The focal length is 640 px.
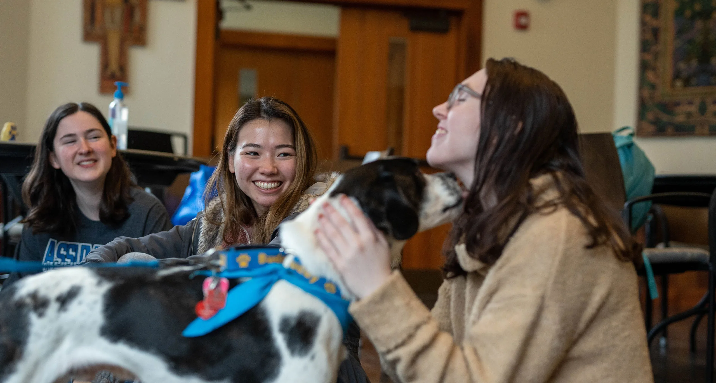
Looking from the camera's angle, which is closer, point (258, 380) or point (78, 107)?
point (258, 380)

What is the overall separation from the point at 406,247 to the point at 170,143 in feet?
6.11

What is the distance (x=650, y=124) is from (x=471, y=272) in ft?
16.7

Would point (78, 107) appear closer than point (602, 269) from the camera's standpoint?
No

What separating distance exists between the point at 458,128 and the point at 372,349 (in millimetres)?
2599

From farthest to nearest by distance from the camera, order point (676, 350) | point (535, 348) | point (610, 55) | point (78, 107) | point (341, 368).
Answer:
point (610, 55) > point (676, 350) > point (78, 107) > point (341, 368) > point (535, 348)

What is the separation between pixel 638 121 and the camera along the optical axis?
5852 millimetres

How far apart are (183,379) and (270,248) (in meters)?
0.30

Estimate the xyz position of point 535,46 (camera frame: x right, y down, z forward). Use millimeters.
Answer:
(1673, -1364, 6008)

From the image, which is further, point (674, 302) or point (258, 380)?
point (674, 302)

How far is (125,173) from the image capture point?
2426 mm

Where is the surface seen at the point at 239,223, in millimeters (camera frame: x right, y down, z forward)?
(-340, 91, 1831)

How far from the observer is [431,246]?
15.8ft

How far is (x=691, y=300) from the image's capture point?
5094 millimetres

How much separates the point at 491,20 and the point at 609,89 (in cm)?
136

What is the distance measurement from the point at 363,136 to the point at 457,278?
4562 millimetres

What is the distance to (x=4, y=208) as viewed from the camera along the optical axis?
286cm

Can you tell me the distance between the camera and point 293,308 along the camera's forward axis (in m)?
1.13

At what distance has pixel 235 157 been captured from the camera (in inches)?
73.4

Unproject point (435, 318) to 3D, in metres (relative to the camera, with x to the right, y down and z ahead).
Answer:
(0.17, 0.28, 1.42)

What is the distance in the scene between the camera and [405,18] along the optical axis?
589 cm

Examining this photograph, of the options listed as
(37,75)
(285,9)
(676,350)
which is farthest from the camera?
(285,9)

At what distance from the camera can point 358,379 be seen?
60.8 inches
